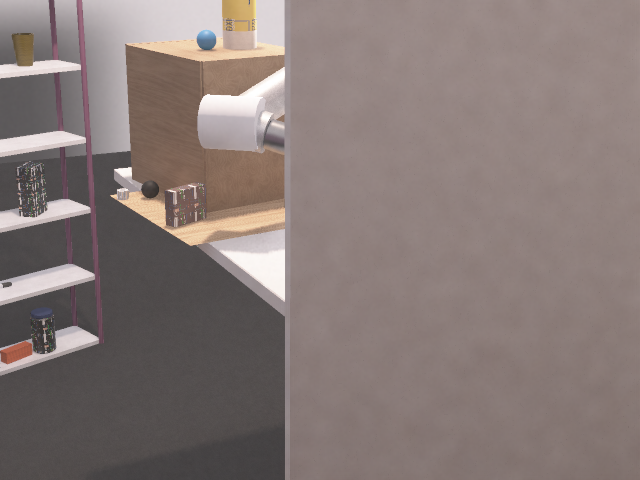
[INFO] sensor-to-box located at (185, 204) distance: 6.5 ft.
[INFO] the point at (193, 73) depth: 6.6 ft.
[INFO] range to the ball located at (206, 39): 7.0 ft.
